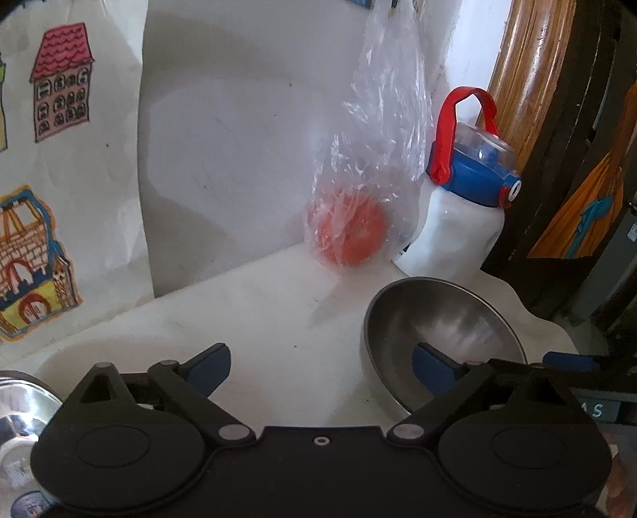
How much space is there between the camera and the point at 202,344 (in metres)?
0.191

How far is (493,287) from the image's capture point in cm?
30.6

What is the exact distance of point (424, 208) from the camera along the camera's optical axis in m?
0.245

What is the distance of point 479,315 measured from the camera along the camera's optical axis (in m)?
0.198

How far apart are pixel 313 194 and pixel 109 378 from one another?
0.202 meters

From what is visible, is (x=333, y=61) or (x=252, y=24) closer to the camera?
(x=252, y=24)

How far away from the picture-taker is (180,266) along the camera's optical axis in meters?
0.215

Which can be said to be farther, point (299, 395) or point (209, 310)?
point (209, 310)

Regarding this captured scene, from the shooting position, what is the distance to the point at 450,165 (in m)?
0.219

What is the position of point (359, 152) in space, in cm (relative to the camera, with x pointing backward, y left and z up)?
(-18.1, -2.5, 7.9)

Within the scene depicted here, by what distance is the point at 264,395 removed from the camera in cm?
17.5

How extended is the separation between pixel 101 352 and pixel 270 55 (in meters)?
0.234

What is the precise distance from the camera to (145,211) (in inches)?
6.74

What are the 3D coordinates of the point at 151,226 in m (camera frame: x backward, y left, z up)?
(-0.180, 0.117, 0.033)

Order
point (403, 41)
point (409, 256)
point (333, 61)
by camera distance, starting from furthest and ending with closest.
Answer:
1. point (409, 256)
2. point (333, 61)
3. point (403, 41)

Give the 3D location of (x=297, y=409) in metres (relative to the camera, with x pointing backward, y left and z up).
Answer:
(-0.173, 0.015, -0.084)

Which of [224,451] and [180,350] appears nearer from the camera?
[224,451]

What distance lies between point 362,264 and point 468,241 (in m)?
0.100

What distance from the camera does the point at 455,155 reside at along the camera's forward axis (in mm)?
218

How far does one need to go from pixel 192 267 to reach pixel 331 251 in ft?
0.384

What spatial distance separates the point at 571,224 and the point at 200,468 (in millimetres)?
839

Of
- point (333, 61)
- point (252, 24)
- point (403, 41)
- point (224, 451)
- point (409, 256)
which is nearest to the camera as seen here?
point (224, 451)

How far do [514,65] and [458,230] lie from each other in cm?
21.9
